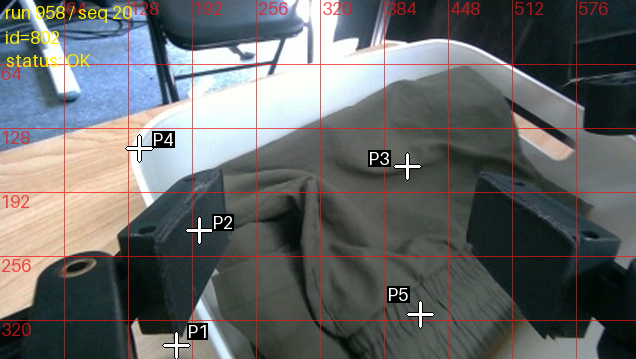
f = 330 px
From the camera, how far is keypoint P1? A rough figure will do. ~18 cm
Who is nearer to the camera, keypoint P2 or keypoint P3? keypoint P2
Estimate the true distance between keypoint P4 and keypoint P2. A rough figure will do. ~10 cm
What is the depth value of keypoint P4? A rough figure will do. ~16 cm
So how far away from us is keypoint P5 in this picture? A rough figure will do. ~17 cm
